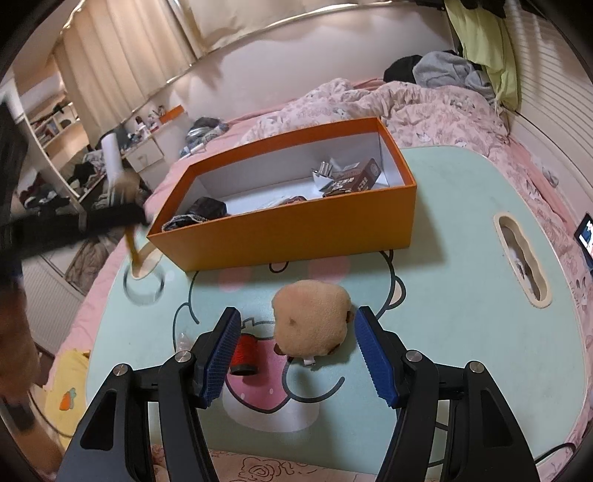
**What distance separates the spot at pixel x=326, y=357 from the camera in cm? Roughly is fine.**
15 centimetres

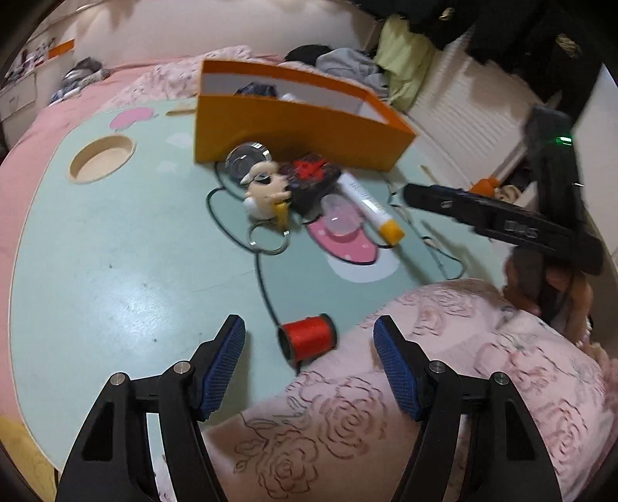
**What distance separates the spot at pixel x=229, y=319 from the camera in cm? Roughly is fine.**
11 centimetres

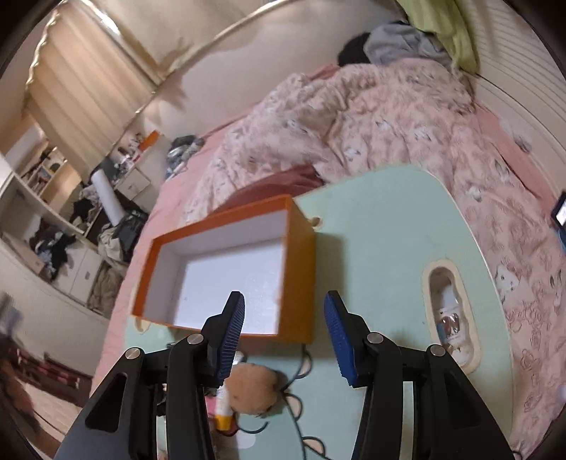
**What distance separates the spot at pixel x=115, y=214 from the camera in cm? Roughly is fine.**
139 centimetres

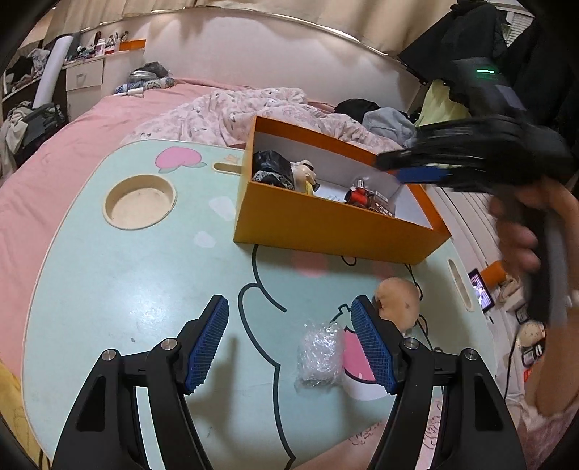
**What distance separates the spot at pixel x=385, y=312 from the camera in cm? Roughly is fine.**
18 centimetres

